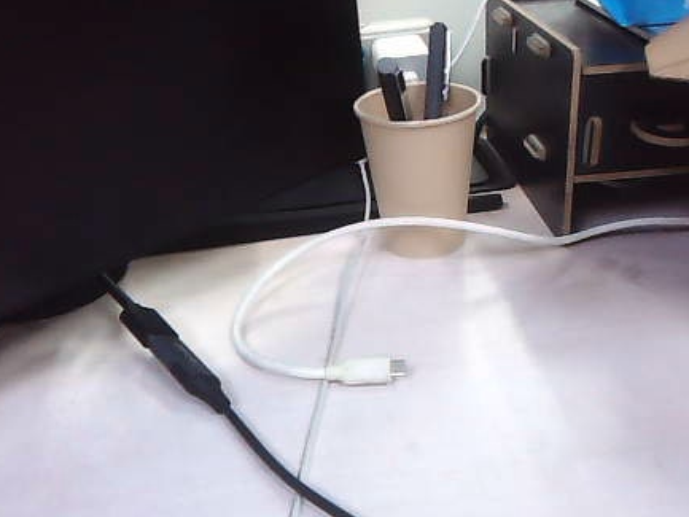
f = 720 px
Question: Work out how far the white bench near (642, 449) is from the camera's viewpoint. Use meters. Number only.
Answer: 0.292

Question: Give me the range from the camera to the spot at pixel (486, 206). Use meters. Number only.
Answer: 0.500

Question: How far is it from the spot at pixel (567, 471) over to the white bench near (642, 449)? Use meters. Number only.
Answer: 0.035

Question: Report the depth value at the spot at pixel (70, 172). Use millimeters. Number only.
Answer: 358

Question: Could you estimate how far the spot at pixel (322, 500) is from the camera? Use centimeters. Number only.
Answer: 28.5

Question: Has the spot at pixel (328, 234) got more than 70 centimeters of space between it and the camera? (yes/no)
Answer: No

